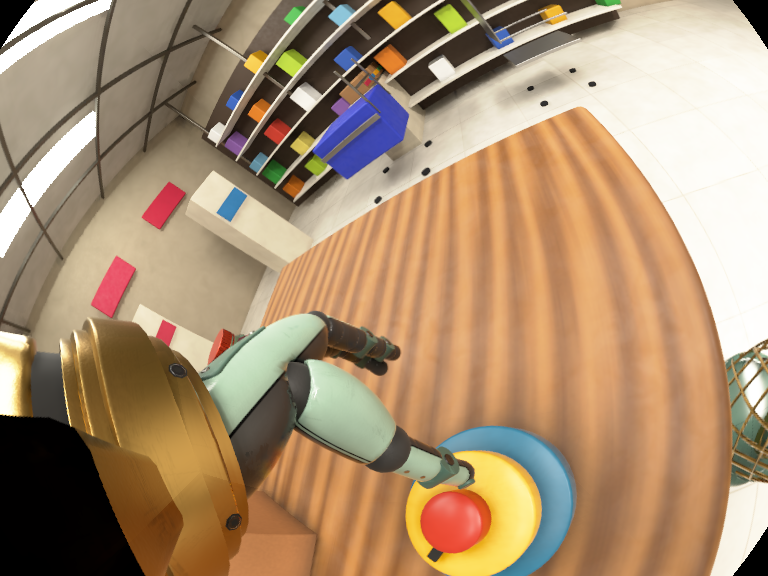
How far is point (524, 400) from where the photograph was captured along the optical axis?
0.19 metres

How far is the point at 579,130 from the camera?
0.26 meters

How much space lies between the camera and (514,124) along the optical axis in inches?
67.47

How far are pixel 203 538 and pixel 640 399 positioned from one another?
23.9cm

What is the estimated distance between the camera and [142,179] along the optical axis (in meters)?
3.10

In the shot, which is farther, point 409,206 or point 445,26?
point 445,26

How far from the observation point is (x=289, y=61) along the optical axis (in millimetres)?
2390

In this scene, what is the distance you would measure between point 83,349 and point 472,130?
2654 millimetres

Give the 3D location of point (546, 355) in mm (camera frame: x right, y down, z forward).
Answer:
(137, 57, 197)

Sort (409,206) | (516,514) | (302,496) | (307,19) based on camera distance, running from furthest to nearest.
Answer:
(307,19) > (409,206) > (302,496) > (516,514)

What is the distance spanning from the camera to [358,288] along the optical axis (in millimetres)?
452

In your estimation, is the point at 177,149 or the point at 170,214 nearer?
the point at 170,214

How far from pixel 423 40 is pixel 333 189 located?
2.60 m

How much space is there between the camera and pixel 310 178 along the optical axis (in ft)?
14.38

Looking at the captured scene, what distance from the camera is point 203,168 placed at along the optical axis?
404.6 cm

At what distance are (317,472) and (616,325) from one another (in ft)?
1.26

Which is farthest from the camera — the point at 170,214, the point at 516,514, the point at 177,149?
the point at 177,149

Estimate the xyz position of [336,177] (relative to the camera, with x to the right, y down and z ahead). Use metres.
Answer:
(-0.811, -1.886, 4.347)

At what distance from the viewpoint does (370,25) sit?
7.016 ft

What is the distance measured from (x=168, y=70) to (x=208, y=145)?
206.7 centimetres

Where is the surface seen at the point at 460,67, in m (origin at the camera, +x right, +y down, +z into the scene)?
(0.897, -2.586, 2.374)

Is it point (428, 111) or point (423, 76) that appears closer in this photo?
point (423, 76)

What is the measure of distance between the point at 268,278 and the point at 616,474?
182.85 inches
